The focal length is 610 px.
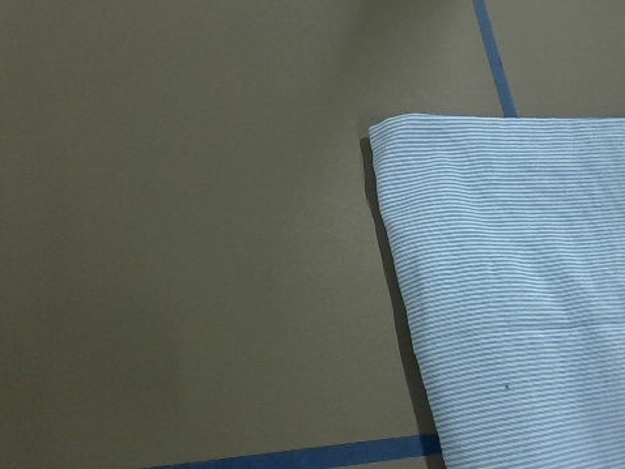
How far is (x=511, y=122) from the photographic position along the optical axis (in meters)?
0.369

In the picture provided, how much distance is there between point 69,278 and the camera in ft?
0.925

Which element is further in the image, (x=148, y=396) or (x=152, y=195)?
(x=152, y=195)

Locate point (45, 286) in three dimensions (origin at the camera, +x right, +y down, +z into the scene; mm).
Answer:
(-121, 24, 278)

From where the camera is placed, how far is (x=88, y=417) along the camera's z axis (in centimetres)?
26.2

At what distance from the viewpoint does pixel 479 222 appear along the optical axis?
0.336m

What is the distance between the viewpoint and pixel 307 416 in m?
0.283

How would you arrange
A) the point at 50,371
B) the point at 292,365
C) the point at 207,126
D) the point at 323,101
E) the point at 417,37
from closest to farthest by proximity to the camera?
the point at 50,371, the point at 292,365, the point at 207,126, the point at 323,101, the point at 417,37

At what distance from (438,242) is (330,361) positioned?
87 millimetres

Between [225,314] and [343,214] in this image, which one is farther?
[343,214]

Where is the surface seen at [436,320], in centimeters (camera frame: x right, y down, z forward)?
(6.3, 4.4, 30.8)

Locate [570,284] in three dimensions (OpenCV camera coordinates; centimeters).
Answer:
(14.5, 2.8, 33.8)

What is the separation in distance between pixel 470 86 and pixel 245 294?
0.203m

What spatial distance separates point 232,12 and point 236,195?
0.122 meters

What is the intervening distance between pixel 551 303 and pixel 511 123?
4.46 inches

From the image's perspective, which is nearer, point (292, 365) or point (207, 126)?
point (292, 365)

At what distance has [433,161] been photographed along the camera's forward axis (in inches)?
13.49

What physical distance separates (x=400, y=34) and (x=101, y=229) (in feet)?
0.734

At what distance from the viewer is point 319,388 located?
0.950 ft

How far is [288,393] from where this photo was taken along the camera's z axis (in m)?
0.285

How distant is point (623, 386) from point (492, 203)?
0.119 metres

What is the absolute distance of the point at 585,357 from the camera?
32.2 centimetres

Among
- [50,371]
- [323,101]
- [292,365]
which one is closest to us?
[50,371]
